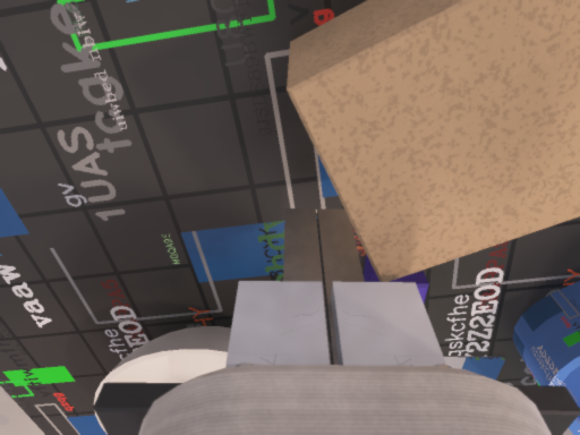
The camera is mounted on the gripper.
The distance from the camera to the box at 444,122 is 0.076m.
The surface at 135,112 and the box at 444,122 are 0.114m apart.
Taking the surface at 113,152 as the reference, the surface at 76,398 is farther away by 0.092m.
